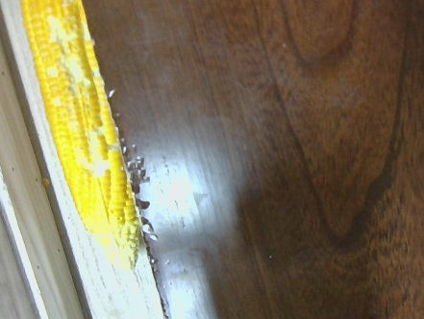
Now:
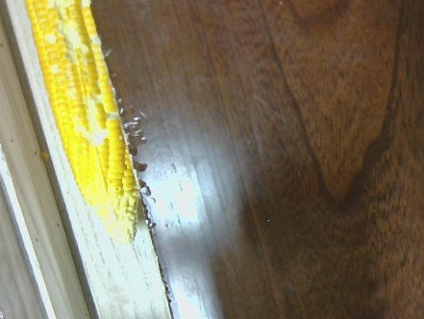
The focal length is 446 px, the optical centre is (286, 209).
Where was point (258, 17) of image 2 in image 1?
[261, 59]
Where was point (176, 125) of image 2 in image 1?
[179, 164]
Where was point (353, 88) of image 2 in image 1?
[355, 128]
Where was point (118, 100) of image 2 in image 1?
[121, 139]
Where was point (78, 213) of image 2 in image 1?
[79, 237]
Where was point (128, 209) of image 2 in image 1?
[129, 237]
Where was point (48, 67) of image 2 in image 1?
[50, 100]
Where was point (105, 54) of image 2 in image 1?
[108, 92]
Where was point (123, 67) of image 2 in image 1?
[126, 107]
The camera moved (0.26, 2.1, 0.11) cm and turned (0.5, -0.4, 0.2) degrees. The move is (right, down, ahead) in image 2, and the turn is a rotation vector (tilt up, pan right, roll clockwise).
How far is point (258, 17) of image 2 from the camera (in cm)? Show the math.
Same point in image 1: (261, 59)
Lens distortion: small
Without the rotation = (261, 59) rotated by (-0.5, 0.4, -0.2) degrees = (264, 63)
Parallax in y = 63 - 17 = 46 px
Pixels from centre = 63 - 209 = -146 px
Depth = (focal length · move down - pixels from centre · move ahead) / parallax = (446 · 2.1 - (-146) · 0.11) / 46 = (936.6 - (-16.06)) / 46 = 952.66 / 46 = 20.7 cm
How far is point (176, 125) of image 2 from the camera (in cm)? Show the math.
Same point in image 1: (179, 164)
Lens distortion: small
Without the rotation = (179, 164) rotated by (-0.5, 0.4, -0.2) degrees = (182, 168)
Parallax in y = 168 - 125 = 43 px
Pixels from centre = 168 - 209 = -41 px
Depth = (focal length · move down - pixels from centre · move ahead) / parallax = (446 · 2.1 - (-41) · 0.11) / 43 = (936.6 - (-4.51)) / 43 = 941.11 / 43 = 21.9 cm
